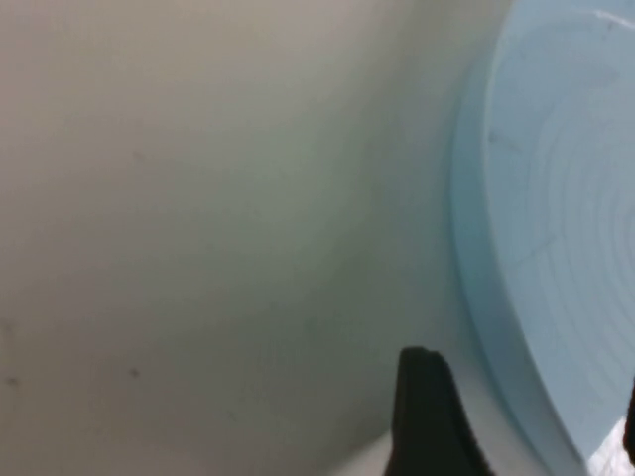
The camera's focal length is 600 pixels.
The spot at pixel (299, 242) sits 5.4 in from the camera.
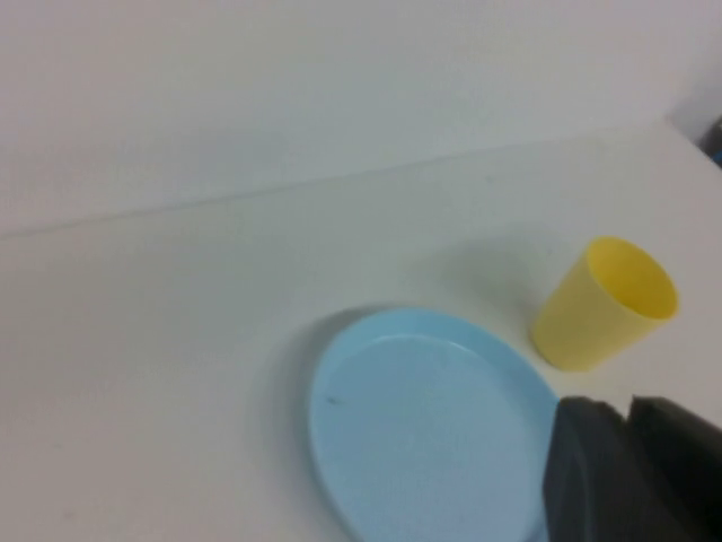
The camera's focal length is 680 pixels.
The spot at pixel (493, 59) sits 24.8 in from the camera.
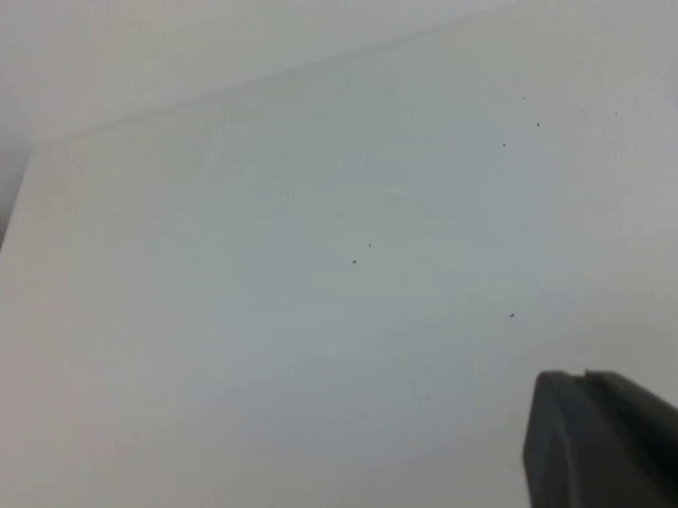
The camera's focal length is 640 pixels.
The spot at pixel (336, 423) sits 11.6 in from the camera.
